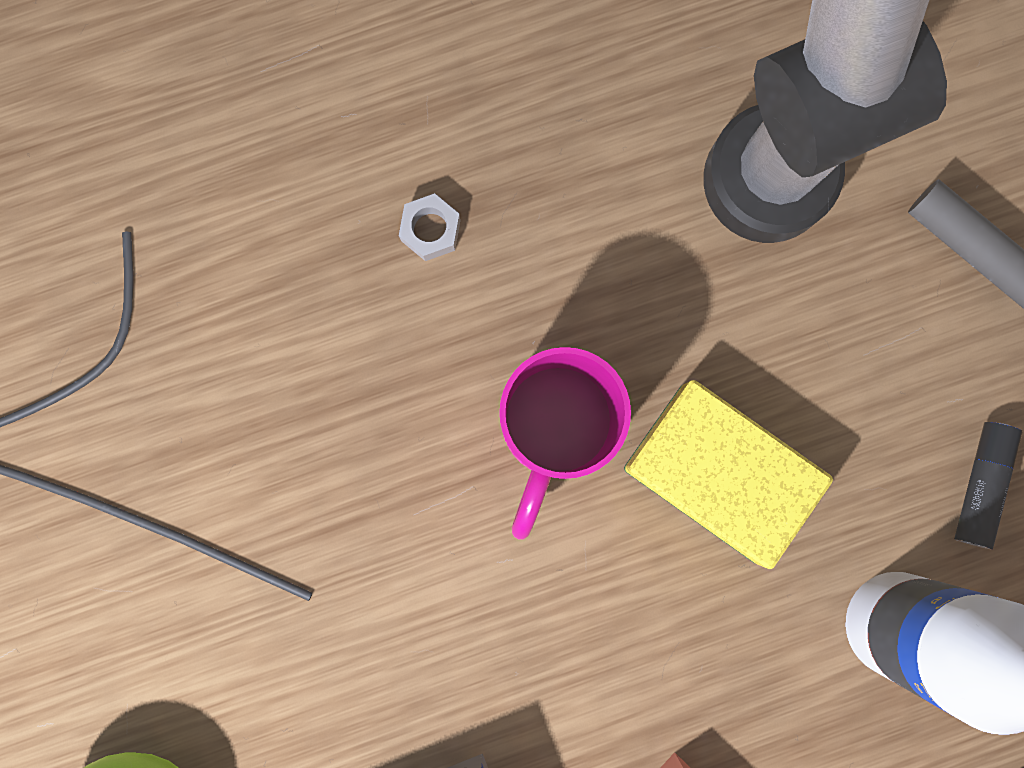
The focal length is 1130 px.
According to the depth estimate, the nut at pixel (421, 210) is 25.6 inches from the camera.
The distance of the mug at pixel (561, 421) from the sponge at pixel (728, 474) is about 4.0 inches.
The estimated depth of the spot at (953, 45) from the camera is 26.5 inches.
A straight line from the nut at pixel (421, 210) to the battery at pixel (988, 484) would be 14.1 inches long.
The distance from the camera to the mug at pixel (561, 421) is 25.7 inches.
